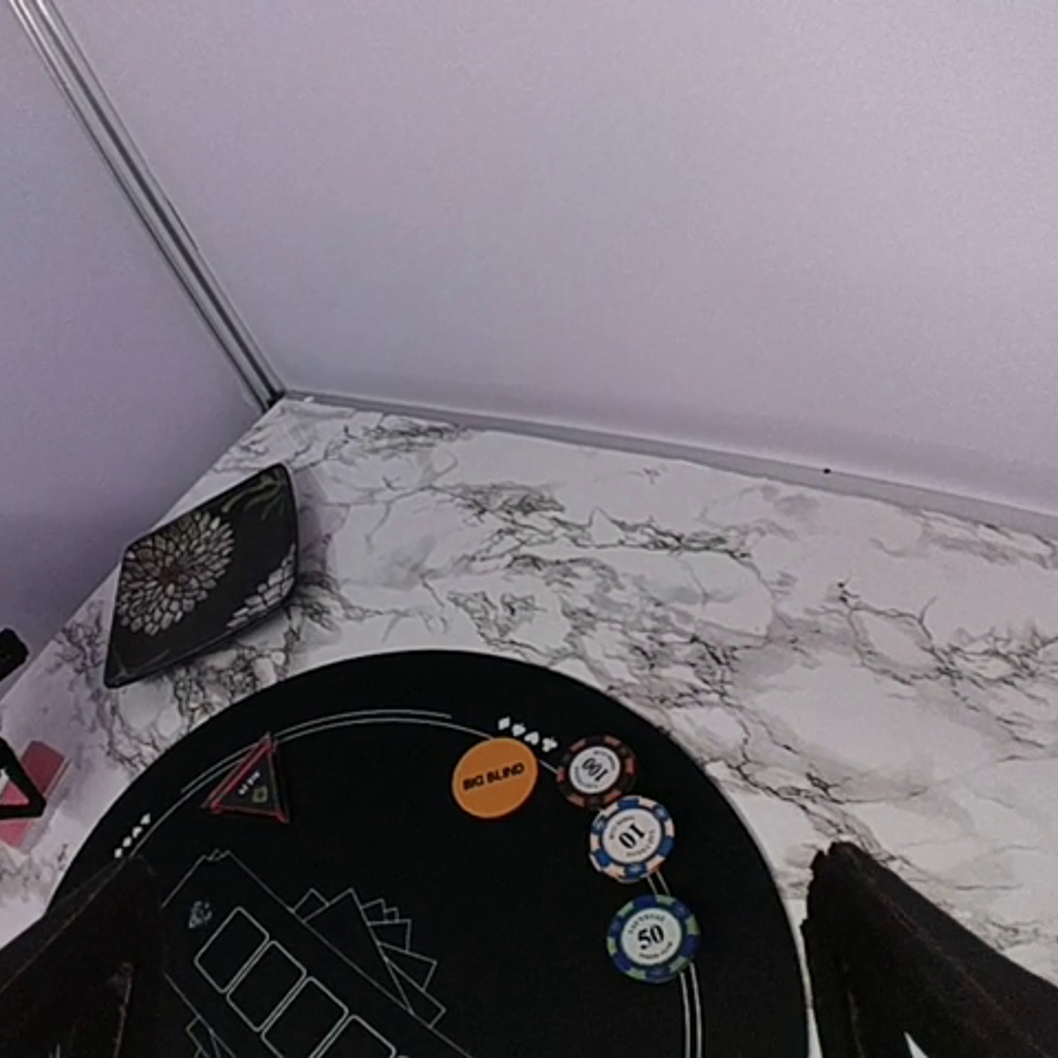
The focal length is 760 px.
Tell me how wide the orange Big Blind button is. 48 mm
I want to know how far the patterned dark tray is from the camera. 639 mm
Depth reading at the orange Big Blind button? 400 mm
